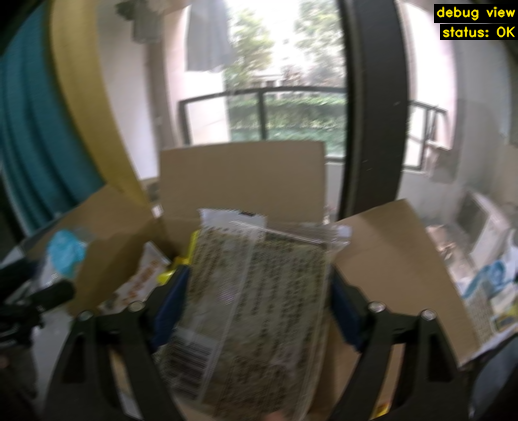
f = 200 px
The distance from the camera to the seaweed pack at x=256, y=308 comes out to 95 millimeters.
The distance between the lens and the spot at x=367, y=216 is 215 millimeters.
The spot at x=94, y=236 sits 210 millimeters from the camera.
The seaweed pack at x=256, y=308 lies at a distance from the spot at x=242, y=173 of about 204 millimeters.
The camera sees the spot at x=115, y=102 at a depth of 1059 millimeters.
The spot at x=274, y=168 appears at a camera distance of 260 millimeters.
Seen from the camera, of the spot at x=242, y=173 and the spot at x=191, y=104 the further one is the spot at x=191, y=104.
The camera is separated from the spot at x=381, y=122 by 172 millimeters.
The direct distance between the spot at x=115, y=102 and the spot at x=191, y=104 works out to 700 millimeters.
